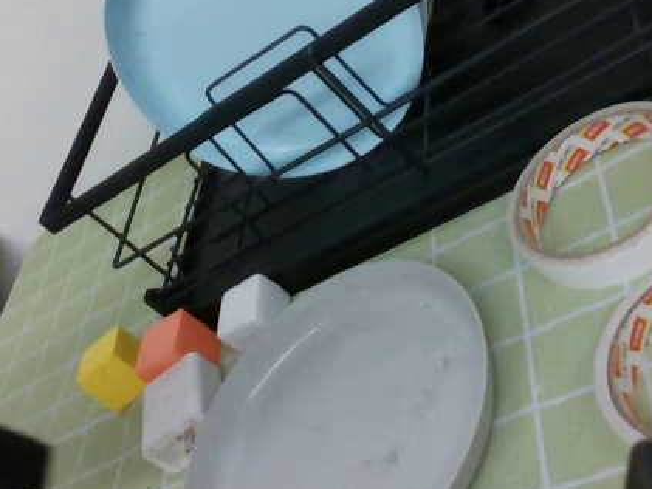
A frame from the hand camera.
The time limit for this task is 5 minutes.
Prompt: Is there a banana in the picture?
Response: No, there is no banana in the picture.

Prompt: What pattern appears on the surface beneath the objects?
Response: A grid of white lines

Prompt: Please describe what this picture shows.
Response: The picture shows a dark dish rack holding a light blue plate, with a pale round plate, several coloured cubes and two rolls of tape on a green surface with a white grid.

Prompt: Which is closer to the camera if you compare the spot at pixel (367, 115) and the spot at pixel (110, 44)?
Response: The spot at pixel (367, 115).

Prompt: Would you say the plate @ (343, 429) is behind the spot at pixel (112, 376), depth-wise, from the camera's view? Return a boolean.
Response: False

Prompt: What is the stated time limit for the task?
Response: The stated time limit is 5 minutes.

